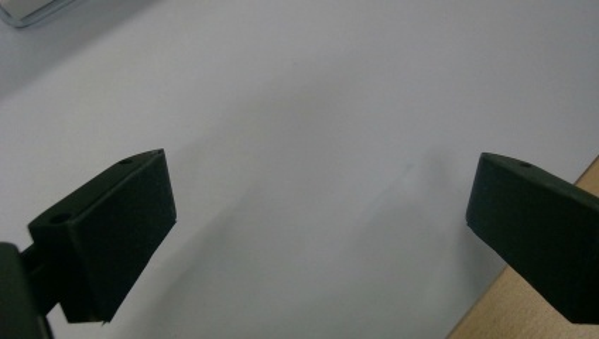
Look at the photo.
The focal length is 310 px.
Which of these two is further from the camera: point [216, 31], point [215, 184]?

point [216, 31]

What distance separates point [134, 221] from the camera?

about 2.9 inches

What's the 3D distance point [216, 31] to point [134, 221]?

about 4.7 inches

